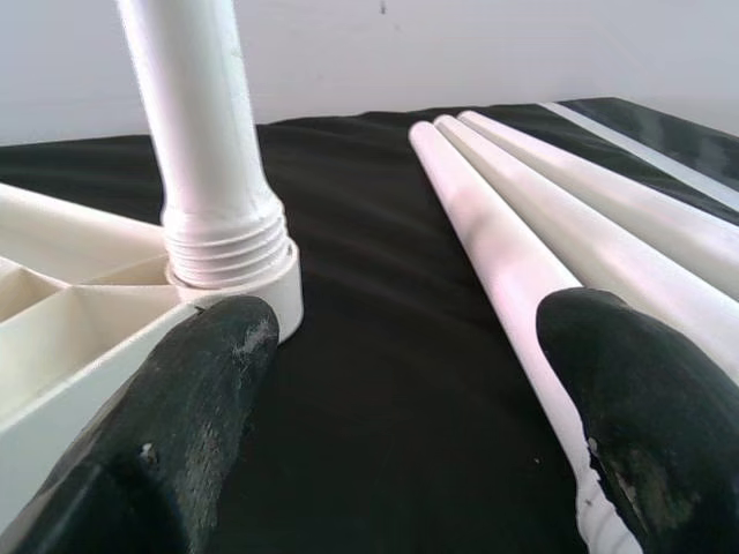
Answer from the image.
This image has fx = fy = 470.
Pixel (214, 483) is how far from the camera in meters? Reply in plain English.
Measured from the camera, pixel (214, 483) is 0.069 metres away.

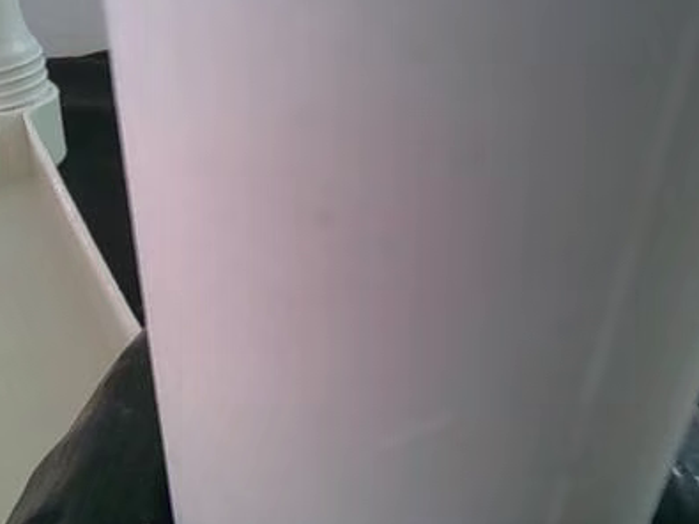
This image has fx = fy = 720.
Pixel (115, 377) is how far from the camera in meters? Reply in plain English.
Measured from the camera, pixel (115, 377) is 0.070 metres away.

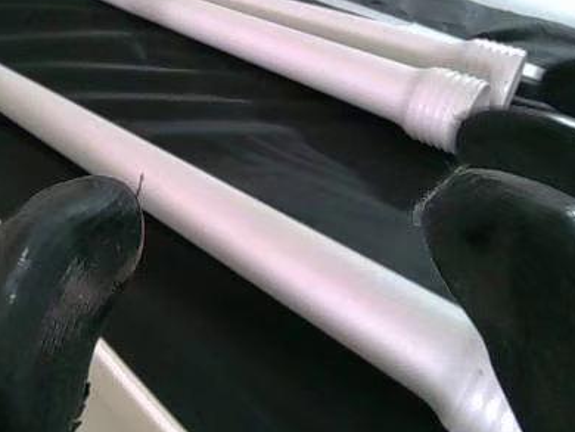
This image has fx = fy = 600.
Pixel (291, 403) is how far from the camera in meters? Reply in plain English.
Measured from the camera, pixel (291, 403) is 0.239 metres away.

